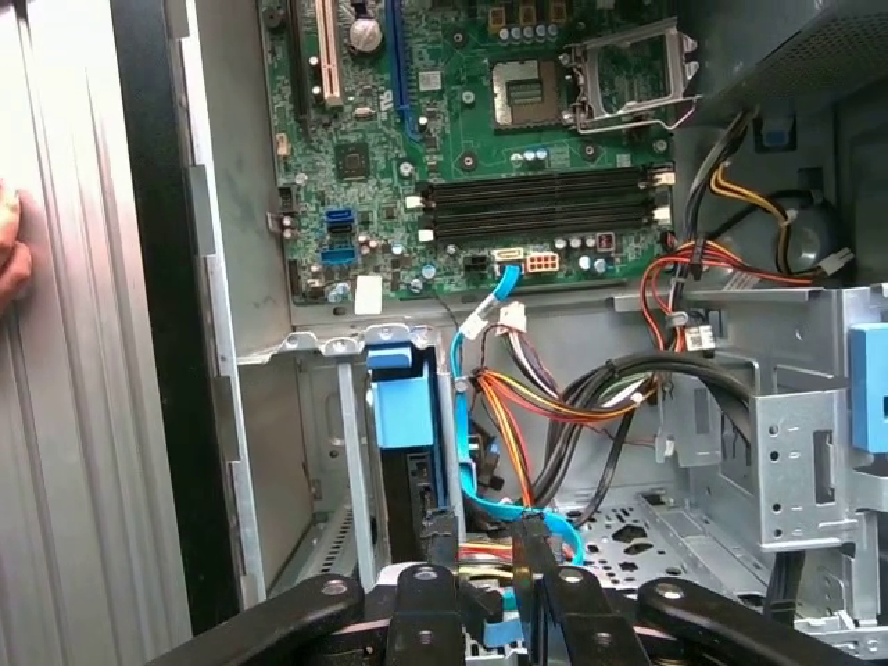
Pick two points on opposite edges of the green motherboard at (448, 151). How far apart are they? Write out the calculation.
Real span ≈ 24.7 cm
Edges: (275, 151), (670, 151)
Apparent span = 670 - 275 = 395 px
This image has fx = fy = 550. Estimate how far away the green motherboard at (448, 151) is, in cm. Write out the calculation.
Depth = focal length * real span / apparent span = 550 * 24.7 / 395 = 34.4 cm
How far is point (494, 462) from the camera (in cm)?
35.0
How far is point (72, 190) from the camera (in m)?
0.368
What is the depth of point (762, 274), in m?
0.304
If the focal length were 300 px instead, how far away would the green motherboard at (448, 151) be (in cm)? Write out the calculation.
Depth = focal length * real span / apparent span = 300 * 24.7 / 395 = 18.8 cm
